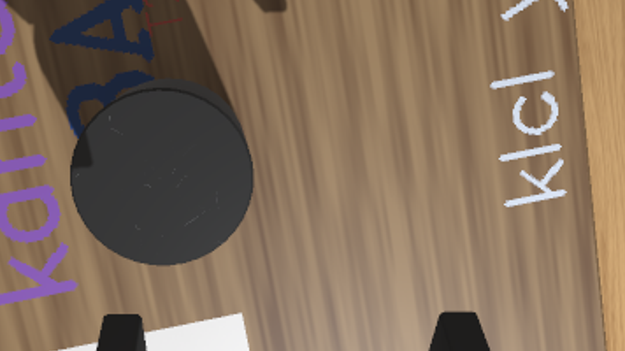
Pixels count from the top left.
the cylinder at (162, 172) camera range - 0.160 metres
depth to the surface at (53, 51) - 0.182 metres
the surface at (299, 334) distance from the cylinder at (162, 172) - 0.085 metres
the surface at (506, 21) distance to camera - 0.203 metres
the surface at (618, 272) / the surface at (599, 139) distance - 0.232 metres
